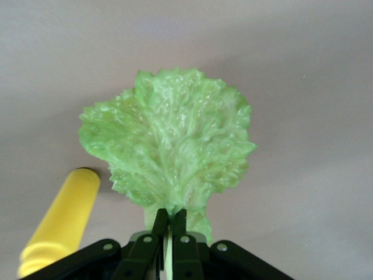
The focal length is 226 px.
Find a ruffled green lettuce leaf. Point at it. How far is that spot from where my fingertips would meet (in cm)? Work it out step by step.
Where the fingertips would meet: pixel (172, 222), depth ≈ 16.4 cm
Ruffled green lettuce leaf: pixel (172, 146), depth ≈ 15.8 cm
Forward = object depth − fingertip depth = 15.8 − 16.4 = -0.6 cm
Right of the fingertips ≈ 0.0 cm
Down from the fingertips ≈ -5.6 cm
Straight-line distance = √(forward² + right² + down²) = √((-0.6)² + 0.0² + (-5.6)²) = 5.6 cm
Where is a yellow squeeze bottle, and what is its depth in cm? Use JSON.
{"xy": [61, 225], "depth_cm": 23.9}
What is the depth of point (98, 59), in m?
0.27
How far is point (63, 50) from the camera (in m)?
0.26
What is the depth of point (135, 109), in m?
0.15
